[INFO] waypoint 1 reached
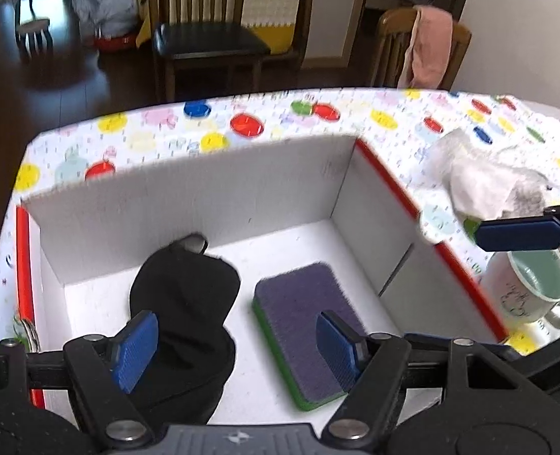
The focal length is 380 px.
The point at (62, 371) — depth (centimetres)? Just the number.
8
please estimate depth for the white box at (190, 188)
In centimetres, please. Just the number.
28
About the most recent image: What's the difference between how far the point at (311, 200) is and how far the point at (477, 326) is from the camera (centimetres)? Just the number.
12
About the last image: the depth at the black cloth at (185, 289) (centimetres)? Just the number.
28
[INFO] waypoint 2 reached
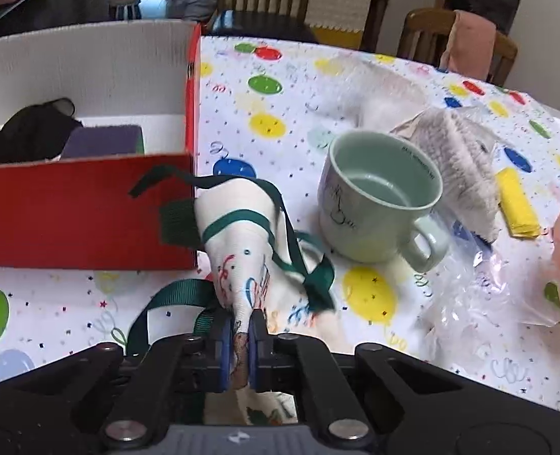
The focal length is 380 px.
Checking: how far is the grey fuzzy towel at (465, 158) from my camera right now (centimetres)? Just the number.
29
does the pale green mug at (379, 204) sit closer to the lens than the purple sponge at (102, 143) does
Yes
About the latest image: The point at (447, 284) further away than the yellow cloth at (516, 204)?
No
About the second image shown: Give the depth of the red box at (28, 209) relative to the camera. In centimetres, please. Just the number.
19
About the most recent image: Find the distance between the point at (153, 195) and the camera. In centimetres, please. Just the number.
20
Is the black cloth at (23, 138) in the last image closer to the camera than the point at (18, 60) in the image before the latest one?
Yes
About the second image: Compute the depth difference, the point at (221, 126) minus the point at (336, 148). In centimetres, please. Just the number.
11
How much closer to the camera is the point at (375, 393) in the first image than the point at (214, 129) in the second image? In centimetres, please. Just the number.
30
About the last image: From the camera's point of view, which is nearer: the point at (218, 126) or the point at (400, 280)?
point at (400, 280)
